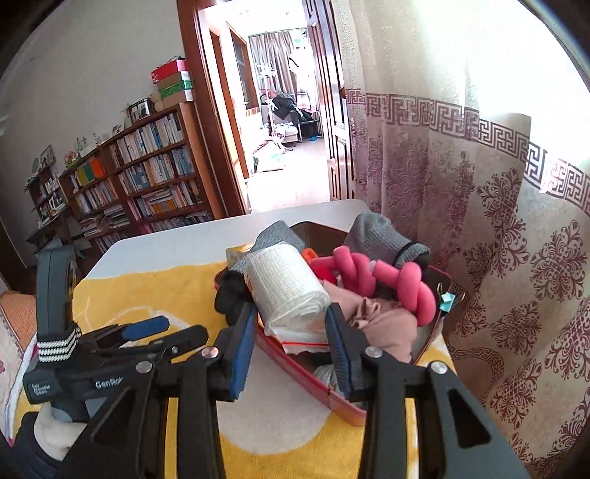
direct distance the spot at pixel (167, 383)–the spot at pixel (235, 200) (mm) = 1810
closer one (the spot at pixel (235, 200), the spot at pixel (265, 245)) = spot at pixel (265, 245)
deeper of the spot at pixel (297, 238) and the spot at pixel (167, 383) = spot at pixel (297, 238)
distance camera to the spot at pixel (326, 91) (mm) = 1067
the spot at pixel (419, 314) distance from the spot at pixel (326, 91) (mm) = 1348
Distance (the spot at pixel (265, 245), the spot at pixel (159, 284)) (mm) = 273
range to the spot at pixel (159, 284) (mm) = 372
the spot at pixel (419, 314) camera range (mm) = 155
